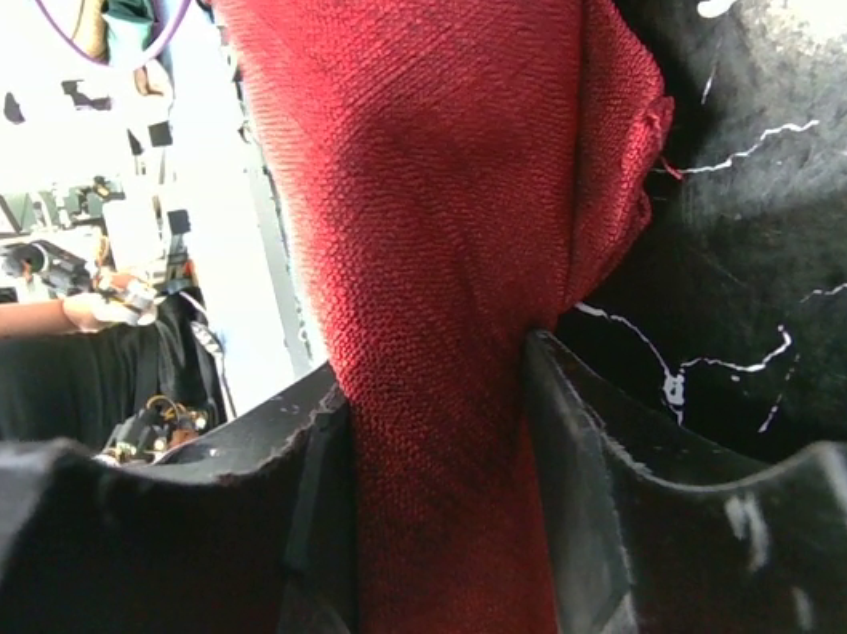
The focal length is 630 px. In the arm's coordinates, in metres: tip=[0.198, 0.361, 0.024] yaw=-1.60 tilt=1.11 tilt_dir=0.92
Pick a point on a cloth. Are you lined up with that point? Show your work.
Cloth: pixel (460, 106)
Going straight down, the gripper lands at: (516, 320)
Offset right in the picture: about 0.031 m (as if seen from straight overhead; perspective puts the point's pixel left of the landing spot)
Offset up in the picture: about 0.057 m
Picture right, in the arm's axes = (cos(yaw), sin(yaw)) = (cos(-1.60), sin(-1.60)) = (-0.029, -1.000)
Picture up, in the arm's axes = (-sin(yaw), cos(yaw)) = (1.000, -0.029)
Move = offset right * picture right + offset up * picture up = 0.031 * (-0.029, -1.000) + 0.057 * (1.000, -0.029) = (0.056, -0.033) m
Target = tip + move = (0.198, 0.361) + (0.056, -0.033) = (0.254, 0.328) m
Length of the move = sqrt(0.056^2 + (-0.033)^2) = 0.065 m
Lined up (within 0.02 m)? 0.065 >= 0.02, so no
